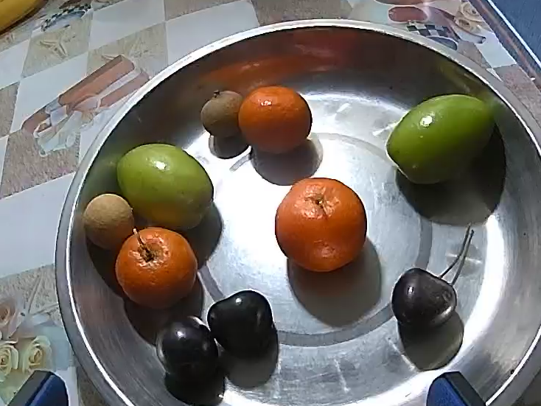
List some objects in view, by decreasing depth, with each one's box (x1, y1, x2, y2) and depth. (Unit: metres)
1. green oval fruit: [116, 144, 213, 231]; 0.205 m
2. green oval fruit: [386, 94, 495, 184]; 0.186 m
3. dark cherry: [207, 290, 276, 357]; 0.183 m
4. dark cherry: [156, 316, 219, 382]; 0.178 m
5. dark cherry: [391, 267, 457, 331]; 0.170 m

